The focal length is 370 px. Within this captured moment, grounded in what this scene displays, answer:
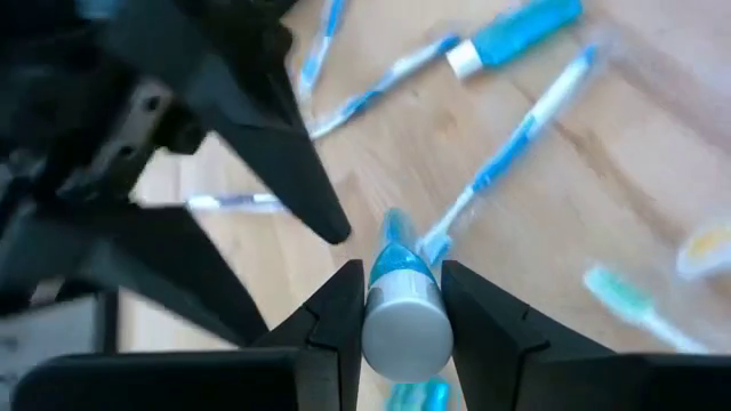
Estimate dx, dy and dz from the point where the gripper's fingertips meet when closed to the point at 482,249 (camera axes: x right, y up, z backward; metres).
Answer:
(0.063, -0.007, -0.127)

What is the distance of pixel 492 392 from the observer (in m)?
0.07

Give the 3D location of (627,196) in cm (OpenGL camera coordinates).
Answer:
(14.4, 0.7, -20.4)

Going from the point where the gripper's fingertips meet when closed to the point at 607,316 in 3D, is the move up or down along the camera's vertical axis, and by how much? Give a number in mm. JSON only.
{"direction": "down", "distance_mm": 37}

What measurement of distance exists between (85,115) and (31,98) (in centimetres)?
1.3

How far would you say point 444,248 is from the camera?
9.61 inches

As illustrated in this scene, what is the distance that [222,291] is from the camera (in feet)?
0.40

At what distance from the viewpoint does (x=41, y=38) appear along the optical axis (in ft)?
0.33

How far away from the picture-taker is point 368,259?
0.28m

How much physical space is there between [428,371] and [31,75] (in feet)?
0.44

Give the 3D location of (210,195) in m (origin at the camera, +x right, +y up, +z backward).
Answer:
(-0.181, 0.015, -0.423)

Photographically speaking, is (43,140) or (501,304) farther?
(43,140)

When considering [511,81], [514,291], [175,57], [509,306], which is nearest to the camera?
[509,306]

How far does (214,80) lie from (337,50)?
32.1 centimetres

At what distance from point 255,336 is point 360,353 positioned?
4.7 cm

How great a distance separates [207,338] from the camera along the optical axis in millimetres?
344

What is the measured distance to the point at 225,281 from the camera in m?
0.13

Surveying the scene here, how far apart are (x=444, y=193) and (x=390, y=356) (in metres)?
0.19

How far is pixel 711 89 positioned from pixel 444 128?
0.503 feet

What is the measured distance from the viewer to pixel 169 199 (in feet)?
1.54

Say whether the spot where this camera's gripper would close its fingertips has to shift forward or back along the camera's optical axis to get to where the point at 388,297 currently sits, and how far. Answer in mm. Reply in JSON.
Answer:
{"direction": "back", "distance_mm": 21}

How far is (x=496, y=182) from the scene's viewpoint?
24.7 cm

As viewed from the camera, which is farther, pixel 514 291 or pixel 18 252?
pixel 514 291

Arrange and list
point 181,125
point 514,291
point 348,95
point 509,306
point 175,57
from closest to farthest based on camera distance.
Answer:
1. point 509,306
2. point 175,57
3. point 181,125
4. point 514,291
5. point 348,95

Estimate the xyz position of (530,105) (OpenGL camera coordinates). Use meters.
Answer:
(0.111, 0.071, -0.253)

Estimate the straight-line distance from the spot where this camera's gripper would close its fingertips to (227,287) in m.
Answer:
0.06
